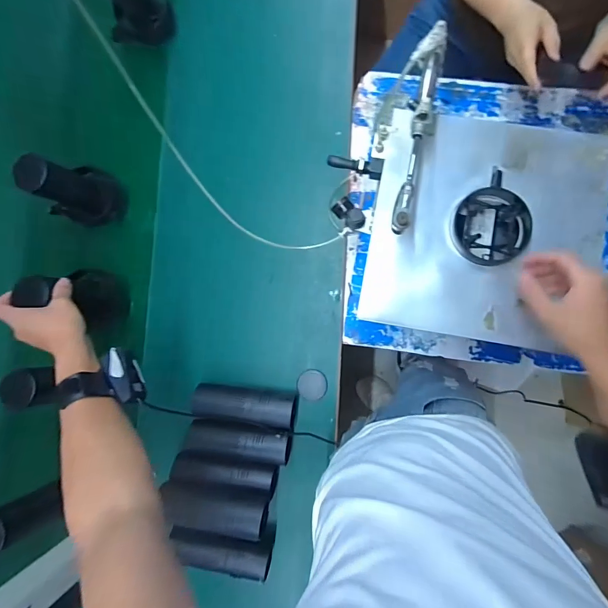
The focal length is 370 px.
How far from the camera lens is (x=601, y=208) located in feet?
1.470

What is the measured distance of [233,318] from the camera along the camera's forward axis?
0.689 meters

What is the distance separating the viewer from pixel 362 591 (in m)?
0.273

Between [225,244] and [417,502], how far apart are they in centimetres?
50.4

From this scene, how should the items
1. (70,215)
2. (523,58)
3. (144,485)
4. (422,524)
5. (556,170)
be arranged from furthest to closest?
1. (70,215)
2. (523,58)
3. (556,170)
4. (144,485)
5. (422,524)

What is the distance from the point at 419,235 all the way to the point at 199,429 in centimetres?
45.2

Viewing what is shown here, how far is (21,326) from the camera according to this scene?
51.2 cm

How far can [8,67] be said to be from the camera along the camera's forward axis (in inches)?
30.54

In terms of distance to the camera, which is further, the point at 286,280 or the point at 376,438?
the point at 286,280

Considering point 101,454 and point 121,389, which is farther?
point 121,389

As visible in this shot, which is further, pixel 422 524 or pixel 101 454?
pixel 101 454

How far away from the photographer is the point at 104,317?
2.469ft

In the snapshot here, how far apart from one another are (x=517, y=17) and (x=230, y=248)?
586mm

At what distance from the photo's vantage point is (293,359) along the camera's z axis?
673 millimetres

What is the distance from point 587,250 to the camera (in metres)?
0.460

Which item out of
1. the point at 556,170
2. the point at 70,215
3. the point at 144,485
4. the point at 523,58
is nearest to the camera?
the point at 144,485

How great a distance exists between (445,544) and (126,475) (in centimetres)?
32.4

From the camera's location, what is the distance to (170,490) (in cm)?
60.0

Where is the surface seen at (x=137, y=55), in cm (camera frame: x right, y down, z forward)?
(-29.9, -45.4, 69.3)

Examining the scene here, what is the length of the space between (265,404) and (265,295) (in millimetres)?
194

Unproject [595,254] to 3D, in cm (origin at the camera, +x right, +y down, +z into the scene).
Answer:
(39.1, -6.7, 46.1)

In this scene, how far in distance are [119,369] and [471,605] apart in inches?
16.85

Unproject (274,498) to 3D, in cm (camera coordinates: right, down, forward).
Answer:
(-4.7, 32.8, 65.0)
